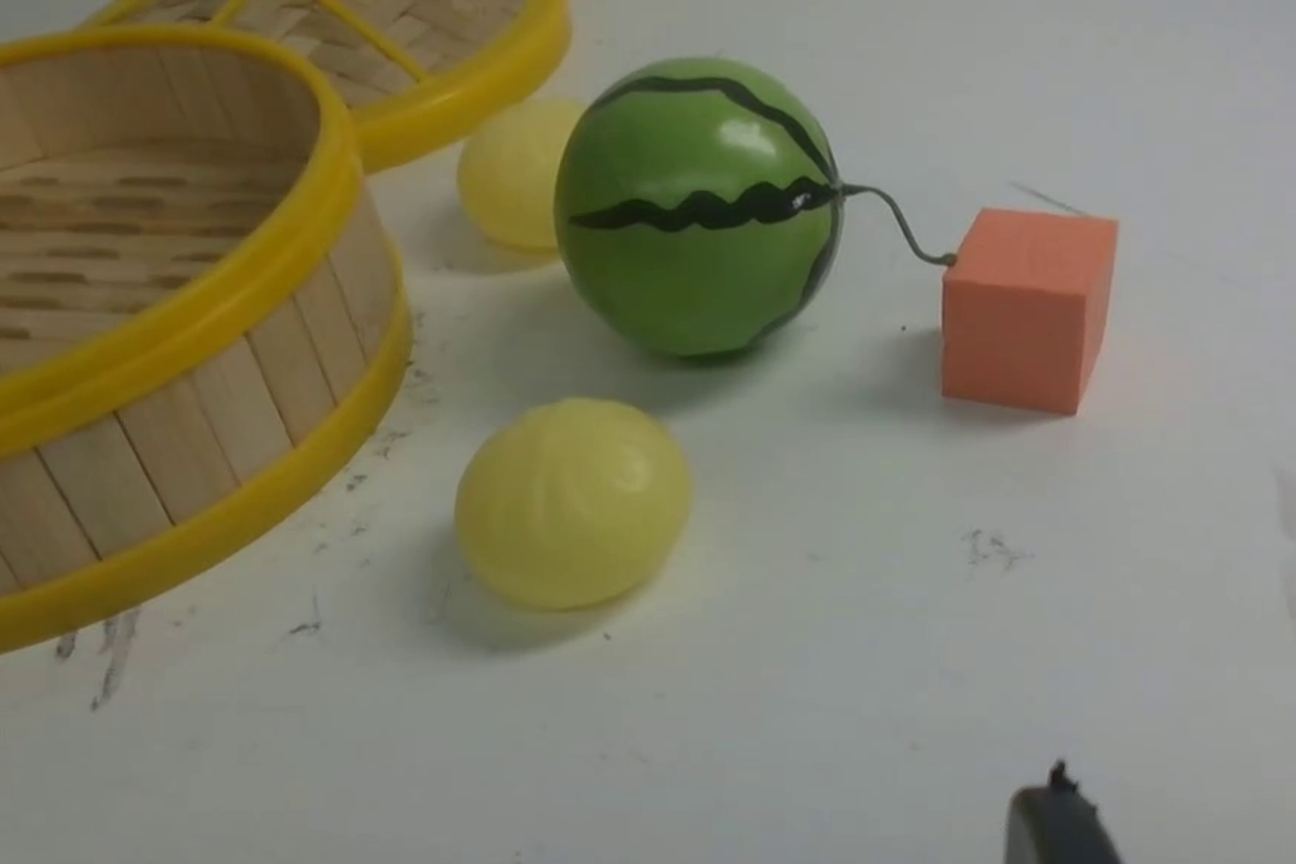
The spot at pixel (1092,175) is 0 millimeters above the tabletop.
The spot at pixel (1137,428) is 0 millimeters above the tabletop.
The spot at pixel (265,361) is 43 millimeters above the tabletop.
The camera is 220 millimeters above the tabletop.
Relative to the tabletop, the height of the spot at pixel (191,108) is 42 millimeters.
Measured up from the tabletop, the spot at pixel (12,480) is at 45 millimeters.
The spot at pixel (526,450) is 37 millimeters above the tabletop.
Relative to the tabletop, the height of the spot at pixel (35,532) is 30 millimeters.
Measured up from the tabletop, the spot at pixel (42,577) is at 17 millimeters.
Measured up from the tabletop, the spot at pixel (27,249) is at 28 millimeters.
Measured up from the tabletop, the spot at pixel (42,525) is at 31 millimeters.
